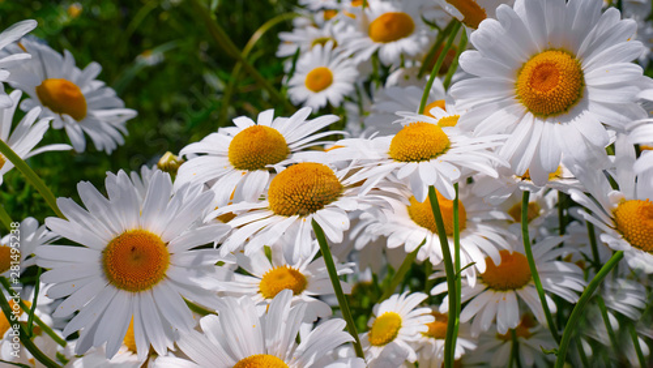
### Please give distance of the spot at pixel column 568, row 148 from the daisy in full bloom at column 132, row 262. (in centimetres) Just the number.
11.9

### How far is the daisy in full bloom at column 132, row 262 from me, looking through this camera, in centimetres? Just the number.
28.0

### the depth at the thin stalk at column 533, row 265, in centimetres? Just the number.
28.2

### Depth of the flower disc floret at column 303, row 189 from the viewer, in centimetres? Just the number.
28.3

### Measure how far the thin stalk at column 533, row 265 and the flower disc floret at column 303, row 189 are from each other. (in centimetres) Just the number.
6.5

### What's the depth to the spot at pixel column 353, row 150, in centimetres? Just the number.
29.0

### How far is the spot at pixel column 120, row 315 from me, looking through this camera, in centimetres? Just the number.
27.5

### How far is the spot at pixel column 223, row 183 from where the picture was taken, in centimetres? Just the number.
30.8

